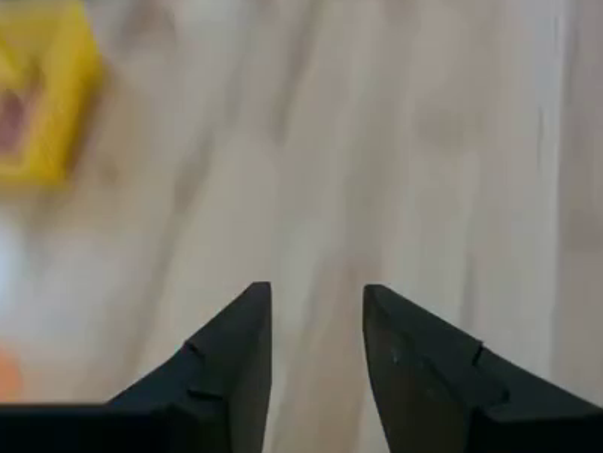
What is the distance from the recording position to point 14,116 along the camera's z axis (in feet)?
1.213

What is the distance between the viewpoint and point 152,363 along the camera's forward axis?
11.41 inches

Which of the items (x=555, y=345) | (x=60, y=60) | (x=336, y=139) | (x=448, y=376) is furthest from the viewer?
(x=60, y=60)

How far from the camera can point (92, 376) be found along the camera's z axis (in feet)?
0.958

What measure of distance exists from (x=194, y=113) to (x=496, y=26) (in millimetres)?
221

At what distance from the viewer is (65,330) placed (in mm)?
306

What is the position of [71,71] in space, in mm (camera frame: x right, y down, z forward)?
(-180, -121, 368)

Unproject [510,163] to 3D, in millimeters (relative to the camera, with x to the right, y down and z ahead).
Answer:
(126, -38, 301)

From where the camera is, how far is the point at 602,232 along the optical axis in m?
0.278

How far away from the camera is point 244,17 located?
0.382m

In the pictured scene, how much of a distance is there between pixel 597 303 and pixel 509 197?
0.238ft

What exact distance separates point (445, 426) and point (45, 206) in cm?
34.8

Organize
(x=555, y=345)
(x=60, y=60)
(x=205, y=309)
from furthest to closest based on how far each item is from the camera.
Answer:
(x=60, y=60), (x=205, y=309), (x=555, y=345)

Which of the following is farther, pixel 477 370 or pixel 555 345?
pixel 555 345

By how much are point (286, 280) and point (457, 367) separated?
22.9 cm

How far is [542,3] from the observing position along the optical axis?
1.119 feet

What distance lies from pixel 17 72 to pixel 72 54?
0.212 ft

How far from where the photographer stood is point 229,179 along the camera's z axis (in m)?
0.329

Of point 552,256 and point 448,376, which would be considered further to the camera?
point 552,256

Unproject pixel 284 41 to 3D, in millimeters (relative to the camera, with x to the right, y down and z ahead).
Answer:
(-13, -140, 366)

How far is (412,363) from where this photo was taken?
7.8cm

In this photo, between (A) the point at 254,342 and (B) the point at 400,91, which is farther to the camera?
(B) the point at 400,91

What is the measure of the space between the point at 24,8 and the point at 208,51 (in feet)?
0.510
